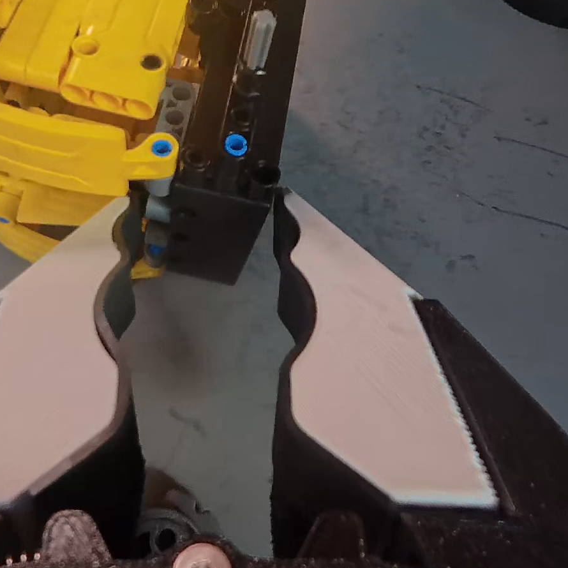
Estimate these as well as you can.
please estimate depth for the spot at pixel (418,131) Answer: 22.8 centimetres
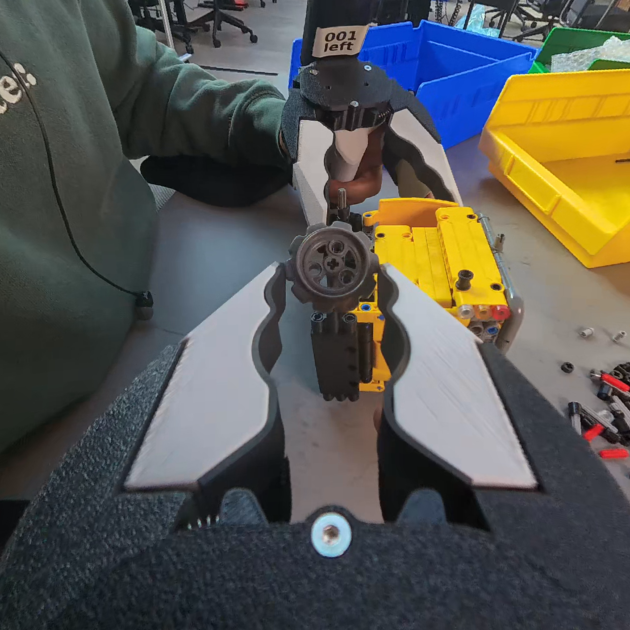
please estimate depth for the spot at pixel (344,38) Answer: 25.4 centimetres
